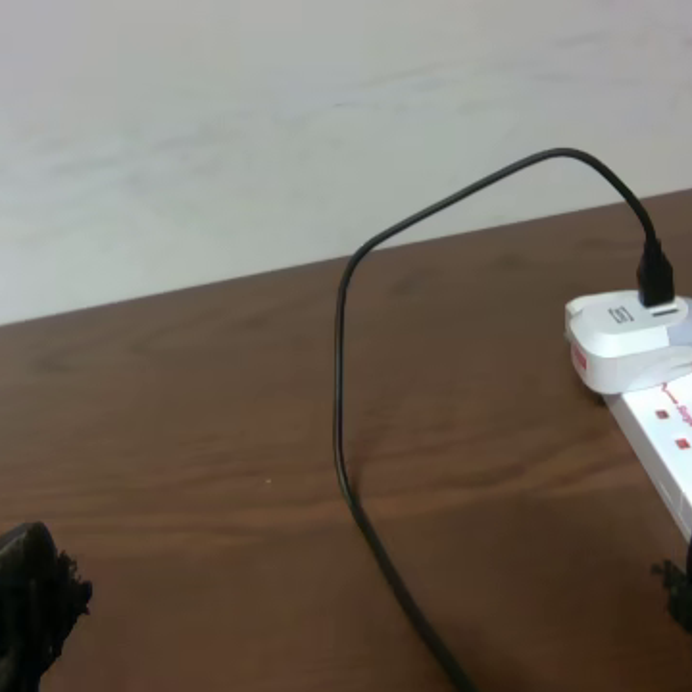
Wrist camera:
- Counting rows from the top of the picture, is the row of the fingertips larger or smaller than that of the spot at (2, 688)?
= smaller
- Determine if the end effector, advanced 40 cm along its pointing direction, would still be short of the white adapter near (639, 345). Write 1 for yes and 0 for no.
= 0
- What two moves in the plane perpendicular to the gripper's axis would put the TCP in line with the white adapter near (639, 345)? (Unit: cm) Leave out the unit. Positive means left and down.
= (-14.2, 6.1)
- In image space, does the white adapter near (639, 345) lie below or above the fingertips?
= above
